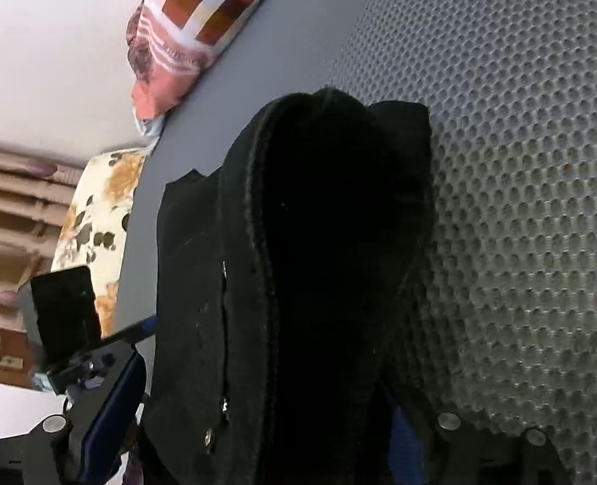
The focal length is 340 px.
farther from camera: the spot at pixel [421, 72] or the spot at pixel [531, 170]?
the spot at pixel [421, 72]

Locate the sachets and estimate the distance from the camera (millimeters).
sachets not found

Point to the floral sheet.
[100, 221]

